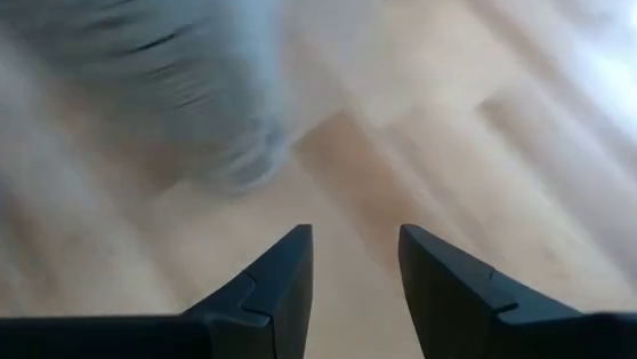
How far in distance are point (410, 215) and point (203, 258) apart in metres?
0.102

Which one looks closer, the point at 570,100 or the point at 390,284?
the point at 390,284

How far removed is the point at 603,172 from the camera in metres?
0.191

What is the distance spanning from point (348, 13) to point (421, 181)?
0.103 meters

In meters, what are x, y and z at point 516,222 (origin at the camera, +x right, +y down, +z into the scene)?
(0.100, 0.022, 0.184)

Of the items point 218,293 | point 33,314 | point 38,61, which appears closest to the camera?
point 218,293

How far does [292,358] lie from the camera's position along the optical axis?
0.075 meters

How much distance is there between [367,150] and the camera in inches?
7.45

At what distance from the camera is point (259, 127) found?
190 mm

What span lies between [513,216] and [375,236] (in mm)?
72

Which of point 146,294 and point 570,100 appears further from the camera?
point 570,100

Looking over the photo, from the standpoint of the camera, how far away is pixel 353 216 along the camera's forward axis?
0.182 metres

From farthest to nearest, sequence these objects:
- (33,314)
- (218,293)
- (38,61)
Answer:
(38,61) > (33,314) > (218,293)

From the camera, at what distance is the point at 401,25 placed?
0.675 ft

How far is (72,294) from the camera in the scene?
0.169m

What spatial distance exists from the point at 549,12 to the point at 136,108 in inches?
9.37

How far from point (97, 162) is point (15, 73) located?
0.067 m

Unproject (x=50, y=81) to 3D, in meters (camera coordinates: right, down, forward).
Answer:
(-0.138, -0.050, 0.191)

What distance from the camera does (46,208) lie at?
6.97 inches

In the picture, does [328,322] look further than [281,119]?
No

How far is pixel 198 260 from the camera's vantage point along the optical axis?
17.5 cm

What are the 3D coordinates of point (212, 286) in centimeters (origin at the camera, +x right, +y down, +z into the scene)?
(-4.9, 4.9, 17.2)

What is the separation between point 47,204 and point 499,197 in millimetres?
222
